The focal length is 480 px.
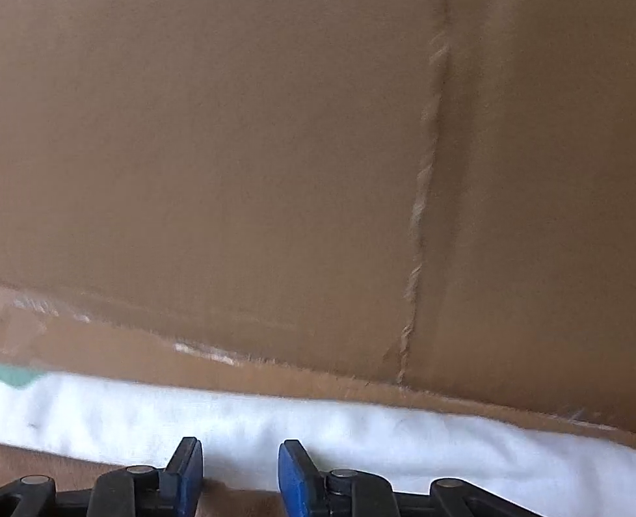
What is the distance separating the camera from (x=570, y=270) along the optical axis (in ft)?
0.395

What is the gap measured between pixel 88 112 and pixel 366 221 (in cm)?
9.1

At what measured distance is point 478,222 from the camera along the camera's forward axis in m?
0.121

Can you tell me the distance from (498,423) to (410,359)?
0.128 feet

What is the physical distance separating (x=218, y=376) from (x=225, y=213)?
7.0 cm

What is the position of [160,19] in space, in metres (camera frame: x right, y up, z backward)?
(-0.037, 0.062, -0.109)

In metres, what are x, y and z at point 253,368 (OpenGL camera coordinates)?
(-0.025, -0.043, -0.185)

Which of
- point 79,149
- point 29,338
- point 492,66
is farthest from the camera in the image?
point 29,338

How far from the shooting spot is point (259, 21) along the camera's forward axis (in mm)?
102

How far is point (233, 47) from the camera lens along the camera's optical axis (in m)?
0.109

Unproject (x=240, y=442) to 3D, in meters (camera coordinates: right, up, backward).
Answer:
(-0.025, -0.061, -0.153)

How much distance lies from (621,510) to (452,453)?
0.065 metres

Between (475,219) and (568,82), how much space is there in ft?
0.149

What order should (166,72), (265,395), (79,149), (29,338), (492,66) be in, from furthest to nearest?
1. (29,338)
2. (265,395)
3. (79,149)
4. (166,72)
5. (492,66)

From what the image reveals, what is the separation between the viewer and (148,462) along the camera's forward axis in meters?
0.147

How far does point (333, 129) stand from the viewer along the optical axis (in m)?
0.117

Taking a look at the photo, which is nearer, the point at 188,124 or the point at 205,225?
the point at 188,124

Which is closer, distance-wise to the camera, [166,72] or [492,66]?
[492,66]

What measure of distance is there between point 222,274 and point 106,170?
0.054 meters

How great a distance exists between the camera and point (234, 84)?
116mm

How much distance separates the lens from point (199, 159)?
0.447 ft

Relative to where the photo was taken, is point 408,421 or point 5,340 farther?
point 5,340

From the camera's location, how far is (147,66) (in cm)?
11.9
